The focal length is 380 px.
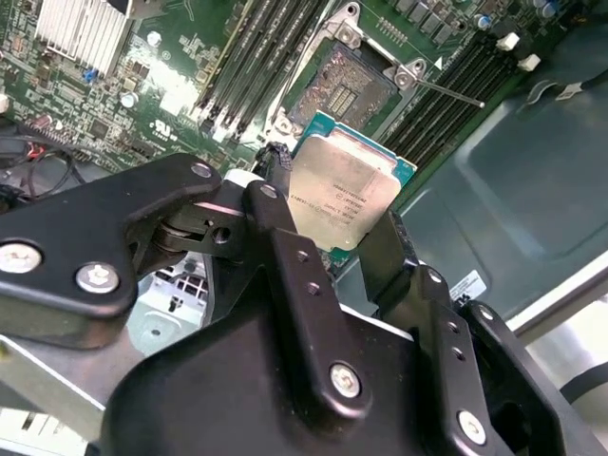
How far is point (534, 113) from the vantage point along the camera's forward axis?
0.761 ft

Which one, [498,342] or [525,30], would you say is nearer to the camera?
[498,342]

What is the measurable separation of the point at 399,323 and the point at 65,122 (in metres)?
0.271

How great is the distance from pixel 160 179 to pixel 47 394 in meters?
0.053

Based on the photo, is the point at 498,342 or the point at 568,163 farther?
the point at 568,163

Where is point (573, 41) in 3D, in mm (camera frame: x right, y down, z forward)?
(166, -112, 228)

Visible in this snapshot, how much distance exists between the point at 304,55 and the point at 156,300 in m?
0.187

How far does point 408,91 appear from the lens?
25.2 centimetres

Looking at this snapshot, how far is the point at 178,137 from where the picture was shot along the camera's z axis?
0.273 meters

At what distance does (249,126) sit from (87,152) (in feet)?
0.408

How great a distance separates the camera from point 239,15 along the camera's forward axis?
0.228 meters

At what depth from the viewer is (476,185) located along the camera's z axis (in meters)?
0.243

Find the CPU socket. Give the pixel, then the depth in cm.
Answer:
(345,86), 25.2 cm

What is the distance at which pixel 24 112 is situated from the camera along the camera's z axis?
262 mm

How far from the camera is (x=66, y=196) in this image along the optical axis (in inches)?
2.99

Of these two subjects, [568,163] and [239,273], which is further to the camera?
[568,163]

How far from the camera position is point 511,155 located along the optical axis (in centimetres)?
23.1

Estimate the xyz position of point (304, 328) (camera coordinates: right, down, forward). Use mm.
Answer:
(0, 19, 69)
